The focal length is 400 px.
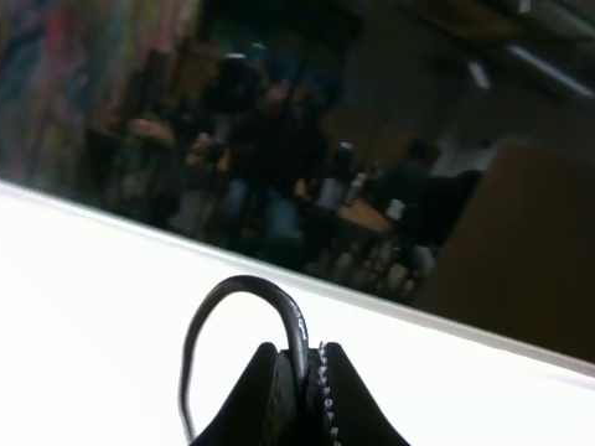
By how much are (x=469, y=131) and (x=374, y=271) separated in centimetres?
30.3

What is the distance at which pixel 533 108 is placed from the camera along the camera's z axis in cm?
72.8

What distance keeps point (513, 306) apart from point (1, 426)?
2.725 feet

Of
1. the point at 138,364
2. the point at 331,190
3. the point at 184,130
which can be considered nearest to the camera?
the point at 138,364

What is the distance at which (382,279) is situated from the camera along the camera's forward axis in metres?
0.66

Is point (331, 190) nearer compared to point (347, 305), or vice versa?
point (347, 305)

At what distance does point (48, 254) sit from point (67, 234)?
3.2cm

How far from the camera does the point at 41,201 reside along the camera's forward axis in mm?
460

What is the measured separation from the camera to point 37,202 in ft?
1.51

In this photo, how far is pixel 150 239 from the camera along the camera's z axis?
0.49 metres

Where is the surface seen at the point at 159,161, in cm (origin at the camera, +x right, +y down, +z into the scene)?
(-19.6, -8.7, 57.3)

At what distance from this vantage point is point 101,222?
479 mm

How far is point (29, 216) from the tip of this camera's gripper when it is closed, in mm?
475

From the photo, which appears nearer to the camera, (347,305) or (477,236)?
(347,305)

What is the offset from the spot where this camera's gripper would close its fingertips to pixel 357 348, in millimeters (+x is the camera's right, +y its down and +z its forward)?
(88, 151, 494)

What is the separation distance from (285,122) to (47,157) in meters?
0.33

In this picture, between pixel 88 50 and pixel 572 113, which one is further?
pixel 572 113

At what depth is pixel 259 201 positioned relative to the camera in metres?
0.61

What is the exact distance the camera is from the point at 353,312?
1.869ft

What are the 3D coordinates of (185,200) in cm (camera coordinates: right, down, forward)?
(-15.8, -3.2, 56.9)

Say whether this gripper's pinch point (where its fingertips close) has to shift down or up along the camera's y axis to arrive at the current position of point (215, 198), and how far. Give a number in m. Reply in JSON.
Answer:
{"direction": "up", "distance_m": 0.069}

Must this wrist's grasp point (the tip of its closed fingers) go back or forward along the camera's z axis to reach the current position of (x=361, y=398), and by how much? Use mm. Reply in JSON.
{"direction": "back", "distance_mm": 29}

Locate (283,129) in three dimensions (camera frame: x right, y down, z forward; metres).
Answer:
(-0.022, -0.142, 0.612)

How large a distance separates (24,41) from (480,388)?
0.85 metres

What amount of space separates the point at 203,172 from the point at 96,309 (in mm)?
231

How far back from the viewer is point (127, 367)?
53.8 cm

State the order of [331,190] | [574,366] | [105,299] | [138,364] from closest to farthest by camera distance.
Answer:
[105,299]
[138,364]
[331,190]
[574,366]
